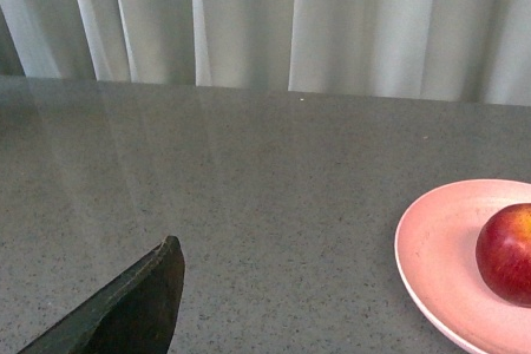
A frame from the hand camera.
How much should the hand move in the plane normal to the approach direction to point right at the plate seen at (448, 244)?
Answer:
109 mm right, 224 mm down
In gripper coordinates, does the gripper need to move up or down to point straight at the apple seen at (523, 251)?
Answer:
down
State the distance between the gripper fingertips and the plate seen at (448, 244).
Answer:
365 mm
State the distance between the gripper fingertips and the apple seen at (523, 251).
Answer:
288 mm
